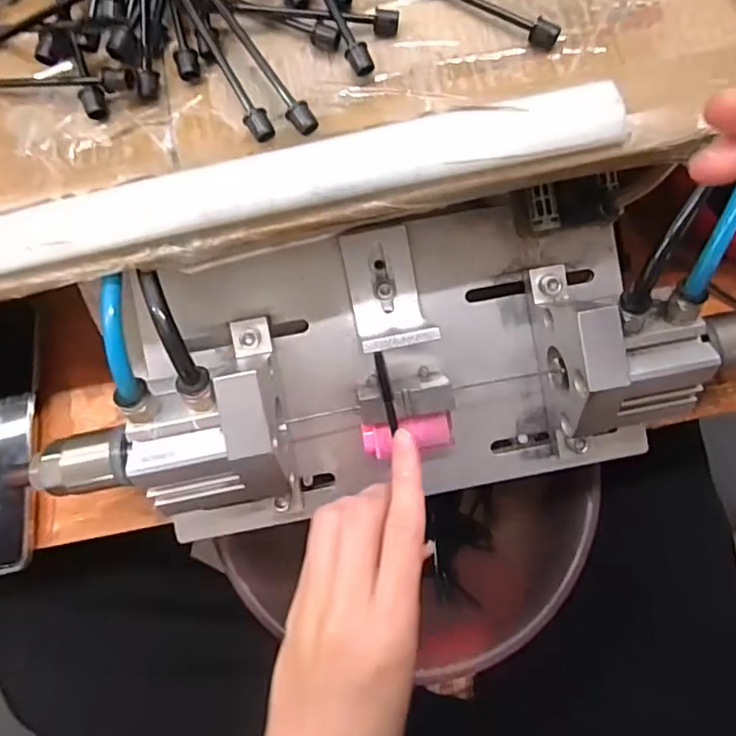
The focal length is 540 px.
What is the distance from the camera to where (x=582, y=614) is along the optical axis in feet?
1.587

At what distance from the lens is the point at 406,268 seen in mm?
298

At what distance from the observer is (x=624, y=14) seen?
8.81 inches

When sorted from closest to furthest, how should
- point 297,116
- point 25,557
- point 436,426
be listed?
1. point 297,116
2. point 436,426
3. point 25,557

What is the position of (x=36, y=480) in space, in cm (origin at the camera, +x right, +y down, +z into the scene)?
(-15.9, 5.0, 27.5)

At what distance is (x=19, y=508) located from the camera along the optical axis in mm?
340

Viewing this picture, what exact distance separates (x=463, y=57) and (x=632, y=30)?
7.8 centimetres

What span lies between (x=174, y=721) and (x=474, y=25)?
552 millimetres

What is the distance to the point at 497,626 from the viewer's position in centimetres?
54.2

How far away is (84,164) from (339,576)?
212mm

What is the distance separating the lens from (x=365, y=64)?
0.219 meters

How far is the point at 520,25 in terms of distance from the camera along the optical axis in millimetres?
225

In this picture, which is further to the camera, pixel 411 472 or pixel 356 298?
pixel 356 298

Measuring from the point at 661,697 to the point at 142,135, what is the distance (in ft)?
1.656

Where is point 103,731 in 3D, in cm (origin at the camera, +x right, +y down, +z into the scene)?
(-20.0, 26.7, 46.6)

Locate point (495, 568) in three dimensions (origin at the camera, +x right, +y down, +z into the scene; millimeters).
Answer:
(127, 190, 578)

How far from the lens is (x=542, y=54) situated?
22.1 centimetres

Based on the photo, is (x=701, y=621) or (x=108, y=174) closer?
(x=108, y=174)

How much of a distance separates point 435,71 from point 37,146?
185 millimetres

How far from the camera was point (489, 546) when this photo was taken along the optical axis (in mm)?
595

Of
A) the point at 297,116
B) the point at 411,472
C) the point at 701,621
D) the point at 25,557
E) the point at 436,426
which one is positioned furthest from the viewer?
the point at 701,621

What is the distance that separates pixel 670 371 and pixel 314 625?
7.63 inches
